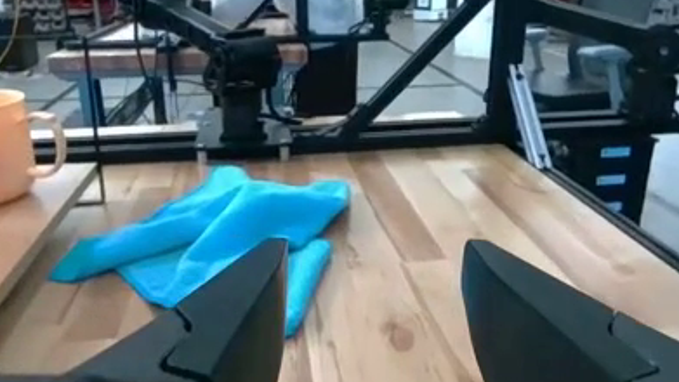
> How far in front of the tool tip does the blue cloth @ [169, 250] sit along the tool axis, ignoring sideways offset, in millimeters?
Roughly 355 mm ahead of the tips.
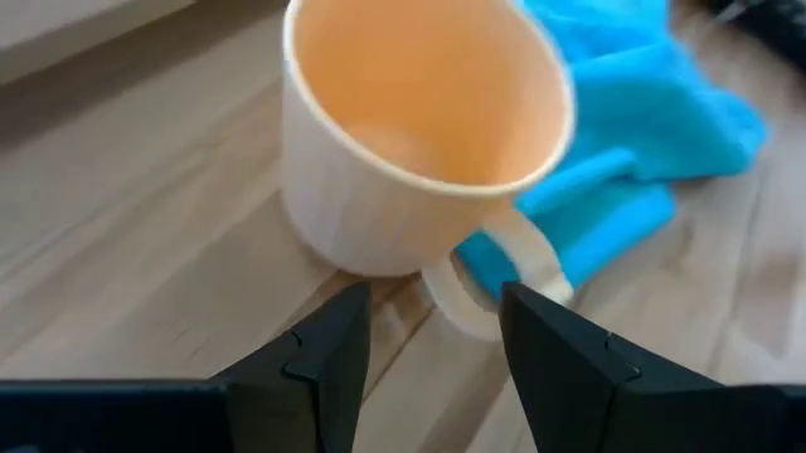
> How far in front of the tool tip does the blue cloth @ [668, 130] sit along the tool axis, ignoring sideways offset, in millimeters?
Roughly 154 mm ahead of the tips.
